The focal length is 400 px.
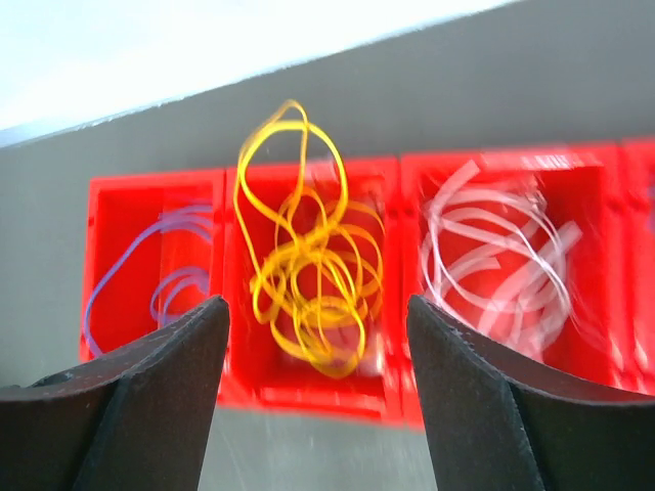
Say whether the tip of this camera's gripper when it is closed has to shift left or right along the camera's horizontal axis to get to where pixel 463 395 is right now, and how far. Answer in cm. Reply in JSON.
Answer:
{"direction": "right", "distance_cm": 3.4}

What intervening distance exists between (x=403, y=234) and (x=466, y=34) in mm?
192

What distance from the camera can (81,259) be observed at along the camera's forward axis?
1.333ft

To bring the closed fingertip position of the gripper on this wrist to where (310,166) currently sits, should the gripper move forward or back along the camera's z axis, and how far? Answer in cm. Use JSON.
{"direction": "forward", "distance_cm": 11.4}

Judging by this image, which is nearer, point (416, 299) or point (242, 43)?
point (416, 299)

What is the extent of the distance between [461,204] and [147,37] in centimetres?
31.1

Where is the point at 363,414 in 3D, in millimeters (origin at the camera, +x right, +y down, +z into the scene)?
(25, 114, 275)

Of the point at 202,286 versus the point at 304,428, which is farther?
the point at 202,286

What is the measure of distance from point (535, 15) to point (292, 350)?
0.323 metres

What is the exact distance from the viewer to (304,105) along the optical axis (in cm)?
35.3

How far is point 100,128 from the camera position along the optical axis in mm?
413

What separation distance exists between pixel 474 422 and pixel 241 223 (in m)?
0.219

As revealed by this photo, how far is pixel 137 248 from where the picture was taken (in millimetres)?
347

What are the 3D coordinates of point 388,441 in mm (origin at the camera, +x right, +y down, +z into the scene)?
(48, 151, 312)

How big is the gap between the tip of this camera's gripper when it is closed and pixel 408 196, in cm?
12.2

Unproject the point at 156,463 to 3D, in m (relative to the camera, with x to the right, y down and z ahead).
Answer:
(-0.036, 0.045, 0.083)

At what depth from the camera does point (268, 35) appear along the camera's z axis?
364 mm

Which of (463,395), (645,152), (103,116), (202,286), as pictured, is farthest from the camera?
(103,116)

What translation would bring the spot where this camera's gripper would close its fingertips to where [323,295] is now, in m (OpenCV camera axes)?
(0.001, 0.017, 0.176)

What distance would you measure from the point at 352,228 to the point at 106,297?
20.3 cm

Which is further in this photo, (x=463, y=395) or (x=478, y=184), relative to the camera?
(x=478, y=184)

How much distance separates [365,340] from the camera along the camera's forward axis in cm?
30.9

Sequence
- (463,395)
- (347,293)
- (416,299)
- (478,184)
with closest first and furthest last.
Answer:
(463,395)
(416,299)
(478,184)
(347,293)

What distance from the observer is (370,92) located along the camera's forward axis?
1.107ft

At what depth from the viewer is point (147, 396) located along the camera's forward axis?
79 mm

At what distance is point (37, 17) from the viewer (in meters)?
0.322

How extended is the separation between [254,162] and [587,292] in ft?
0.903
